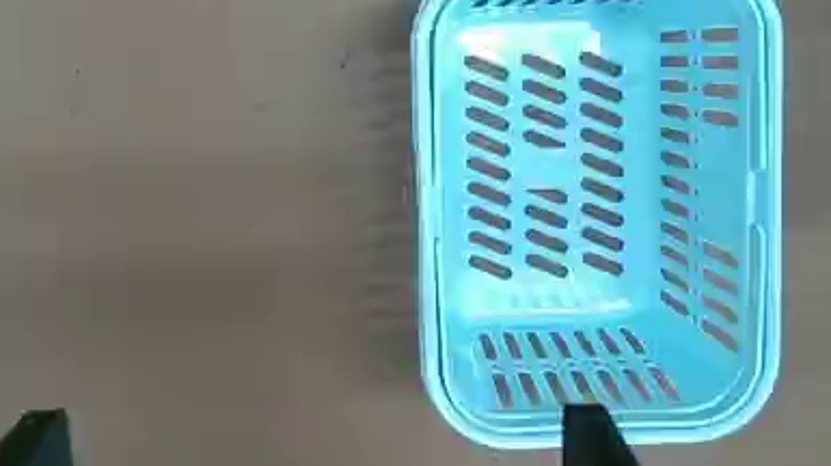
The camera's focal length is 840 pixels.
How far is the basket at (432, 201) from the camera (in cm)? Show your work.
True span ≈ 19.9 cm
Edges: (417, 200), (782, 200)
Span in the image = 782 - 417 = 365 px
Distance = focal length * true span / span in the image = 840 * 19.9 / 365 = 45.8 cm
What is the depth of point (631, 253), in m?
0.605
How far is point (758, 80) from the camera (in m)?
0.450
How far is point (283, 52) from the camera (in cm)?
59.6
